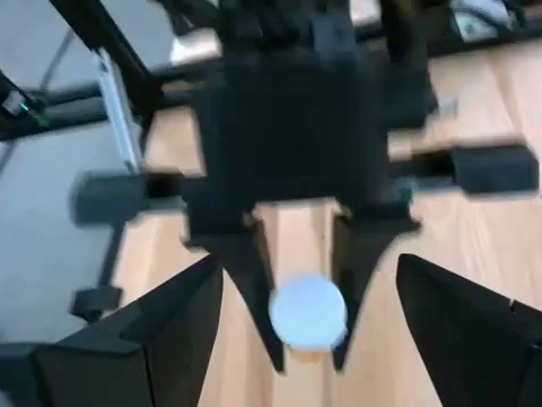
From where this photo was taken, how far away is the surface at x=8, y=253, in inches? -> about 63.1 in
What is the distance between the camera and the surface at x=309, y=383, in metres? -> about 0.287 m
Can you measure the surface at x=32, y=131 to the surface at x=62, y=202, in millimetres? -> about 1254 mm
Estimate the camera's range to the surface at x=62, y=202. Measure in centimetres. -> about 166.9 cm
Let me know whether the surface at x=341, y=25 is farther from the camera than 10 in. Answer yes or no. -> no
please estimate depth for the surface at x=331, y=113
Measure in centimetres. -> about 8.7 cm
